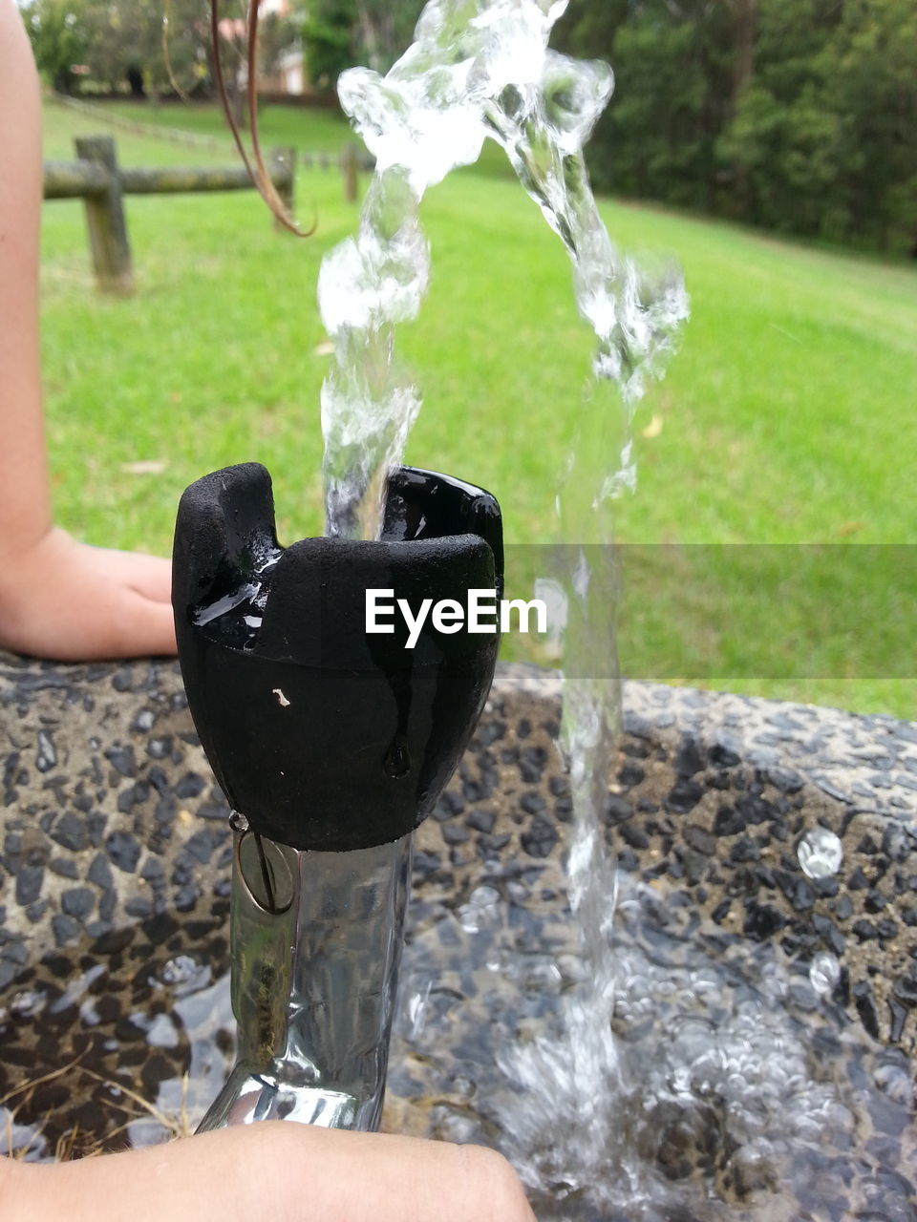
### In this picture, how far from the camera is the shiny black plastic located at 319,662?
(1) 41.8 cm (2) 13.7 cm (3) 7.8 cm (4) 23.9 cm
(4)

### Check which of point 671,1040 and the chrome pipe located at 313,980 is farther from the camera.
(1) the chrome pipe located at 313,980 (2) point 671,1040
(2)

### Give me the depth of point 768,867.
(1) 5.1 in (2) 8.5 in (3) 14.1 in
(3)

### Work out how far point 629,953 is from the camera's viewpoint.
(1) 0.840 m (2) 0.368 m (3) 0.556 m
(2)

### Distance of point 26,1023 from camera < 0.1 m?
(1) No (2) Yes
(1)

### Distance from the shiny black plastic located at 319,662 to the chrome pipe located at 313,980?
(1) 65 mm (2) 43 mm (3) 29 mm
(1)

